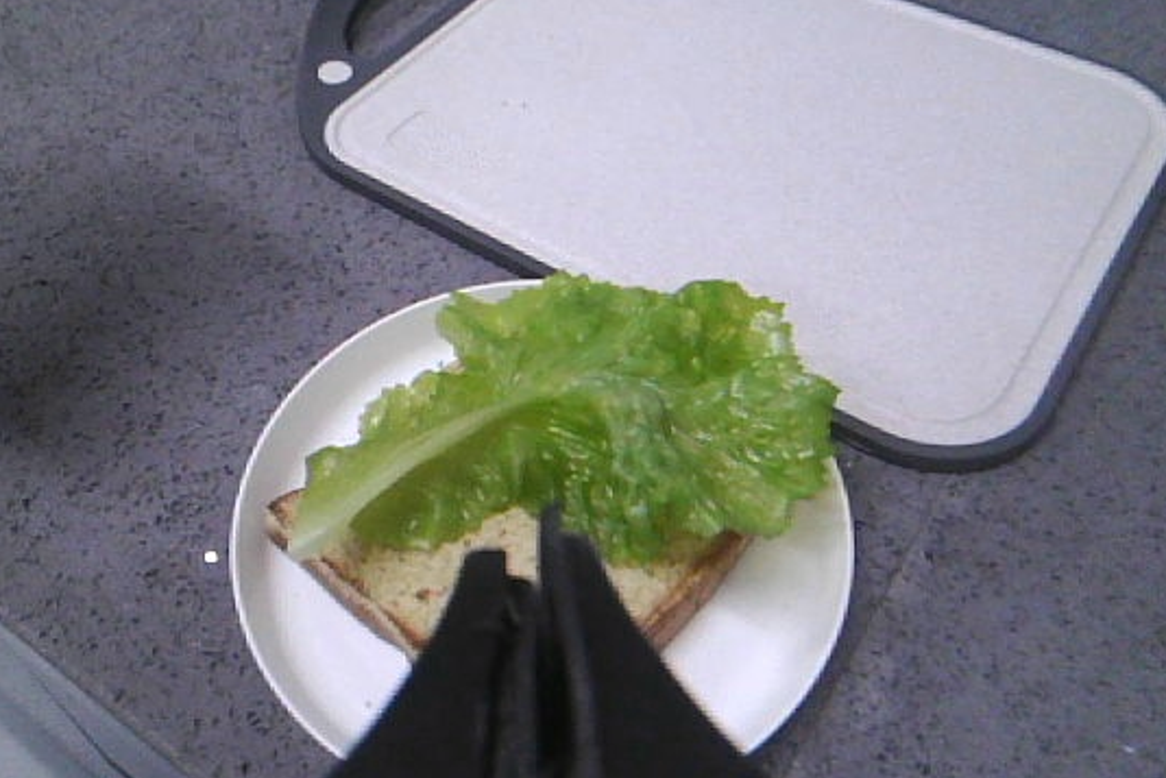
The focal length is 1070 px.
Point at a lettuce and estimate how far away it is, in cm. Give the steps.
Position in the image: (657, 412)
Endpoints: (362, 415), (828, 421)
Apparent size = √((828 - 362)² + (421 - 415)²) = 466 px
Physical size ≈ 13.6 cm
Distance = focal length × physical size / apparent size = 1070 × 13.6 / 466 = 31.2 cm
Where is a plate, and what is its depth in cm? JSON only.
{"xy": [772, 620], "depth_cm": 30.9}
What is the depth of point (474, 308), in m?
0.350
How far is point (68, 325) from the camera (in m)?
0.401
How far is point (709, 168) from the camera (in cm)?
44.0
